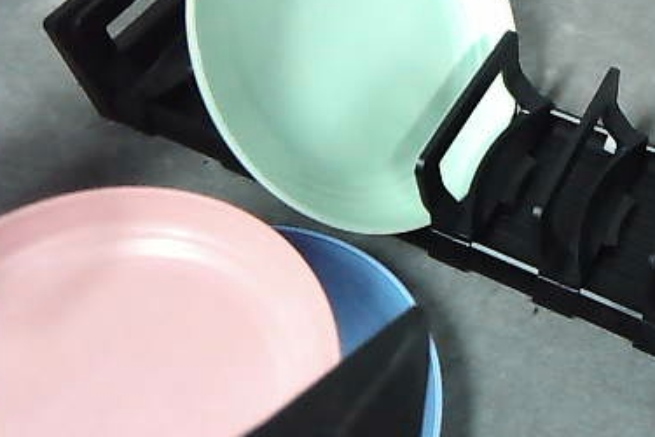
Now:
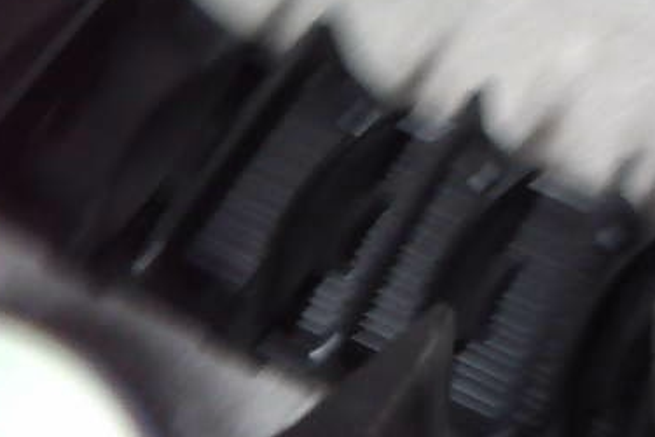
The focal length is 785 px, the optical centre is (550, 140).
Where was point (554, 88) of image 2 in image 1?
[652, 96]
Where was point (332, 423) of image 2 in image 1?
on the gripper
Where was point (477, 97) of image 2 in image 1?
[614, 74]
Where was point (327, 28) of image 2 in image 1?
[514, 37]
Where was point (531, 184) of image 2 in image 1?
[646, 148]
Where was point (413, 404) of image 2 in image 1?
on the gripper
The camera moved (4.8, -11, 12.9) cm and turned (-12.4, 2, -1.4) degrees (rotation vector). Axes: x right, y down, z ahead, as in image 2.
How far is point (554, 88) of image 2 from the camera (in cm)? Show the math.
Same point in image 1: (652, 96)
Lens distortion: small
Corrected for the turn = (652, 96) rotated by (12.4, -2, 1.4) degrees = (631, -76)
Parallax in y = -76 - 88 = -164 px
Pixels from centre = -76 - 140 = -216 px
Depth = (focal length × move down - pixels from centre × move ahead) / parallax = (785 × (-11) - (-216) × 12.9) / (-164) = (-8635 - (-2786.4)) / (-164) = -5848.6 / (-164) = 35.7 cm
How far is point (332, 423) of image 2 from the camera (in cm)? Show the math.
Same point in image 1: it moves with the camera, so can't triangulate
Depth ≈ 8.5 cm
